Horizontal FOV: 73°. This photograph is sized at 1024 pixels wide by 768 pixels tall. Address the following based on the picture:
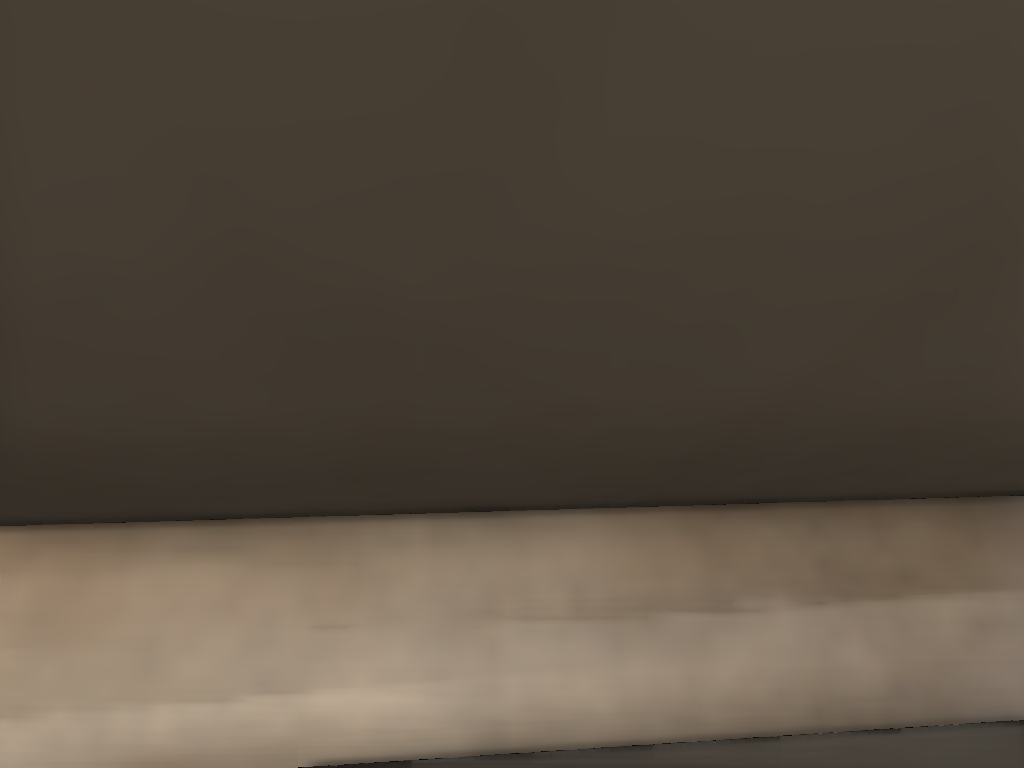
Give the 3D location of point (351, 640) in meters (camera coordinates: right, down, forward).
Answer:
(-0.109, 0.174, 0.473)

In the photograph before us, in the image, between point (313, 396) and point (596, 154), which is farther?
point (313, 396)

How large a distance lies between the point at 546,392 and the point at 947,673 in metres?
0.423

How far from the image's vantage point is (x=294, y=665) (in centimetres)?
46.4

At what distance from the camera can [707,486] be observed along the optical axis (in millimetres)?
469

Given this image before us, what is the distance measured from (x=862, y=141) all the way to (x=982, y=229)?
0.062 m

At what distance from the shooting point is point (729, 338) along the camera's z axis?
0.796ft

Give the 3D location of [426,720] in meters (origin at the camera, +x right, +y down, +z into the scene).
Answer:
(-0.056, 0.222, 0.459)

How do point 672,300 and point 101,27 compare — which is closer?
point 101,27

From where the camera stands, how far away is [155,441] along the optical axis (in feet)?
1.050

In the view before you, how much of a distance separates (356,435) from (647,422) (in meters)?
0.137

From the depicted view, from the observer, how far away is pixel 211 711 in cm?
45.0

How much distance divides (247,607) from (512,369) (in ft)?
1.056

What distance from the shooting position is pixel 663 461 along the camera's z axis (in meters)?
0.400

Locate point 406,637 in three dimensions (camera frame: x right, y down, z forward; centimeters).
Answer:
(-7.2, 17.4, 47.7)

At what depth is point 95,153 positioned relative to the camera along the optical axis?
141 millimetres

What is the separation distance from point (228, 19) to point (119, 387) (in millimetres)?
185

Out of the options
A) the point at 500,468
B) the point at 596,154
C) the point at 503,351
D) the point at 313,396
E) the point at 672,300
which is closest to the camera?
the point at 596,154

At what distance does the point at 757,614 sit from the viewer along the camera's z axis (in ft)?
1.653

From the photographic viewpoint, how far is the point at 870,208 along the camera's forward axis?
0.173m

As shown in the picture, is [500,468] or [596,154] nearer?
[596,154]

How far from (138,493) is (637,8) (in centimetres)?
40.3

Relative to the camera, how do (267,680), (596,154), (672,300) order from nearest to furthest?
(596,154)
(672,300)
(267,680)
